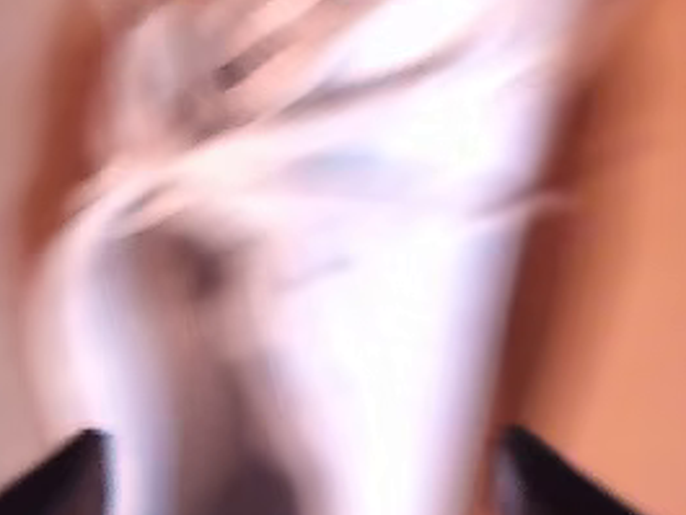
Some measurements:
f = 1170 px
Looking at this photo, what's the depth of the surface at (159,234)? (Unit: meters) 0.230
For this image, determine the depth of the surface at (376,169). (Unit: meters) 0.220
How much distance separates the camera from the surface at (311,19)? (Unit: meters) 0.223
If you measured straight from the surface at (311,19) to the surface at (159,234) with a ruler, what would you get? (Unit: meters) 0.052
what is distance of the surface at (645,438) to the camera
(Unit: meters) 0.276
Can you estimate how far the surface at (22,291) is from the surface at (3,291)? (Unit: meters) 0.004
